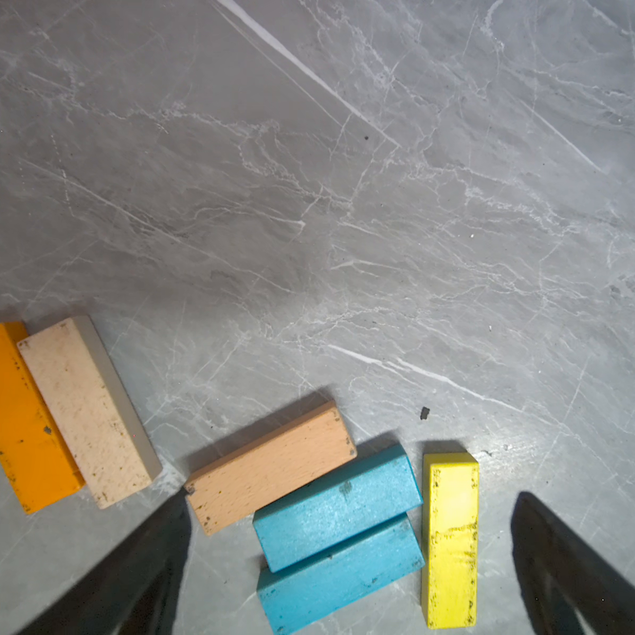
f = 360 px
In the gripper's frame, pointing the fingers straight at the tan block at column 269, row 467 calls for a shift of 0.04 metres to the left and 0.07 metres down.
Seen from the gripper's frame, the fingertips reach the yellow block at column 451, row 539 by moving 0.05 metres to the right, 0.11 metres down and 0.06 metres forward.
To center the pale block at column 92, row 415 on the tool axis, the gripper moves 0.13 metres to the left and 0.04 metres down.
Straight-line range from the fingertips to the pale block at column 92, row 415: 0.16 metres.
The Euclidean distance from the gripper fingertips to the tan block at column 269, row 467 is 0.11 metres.
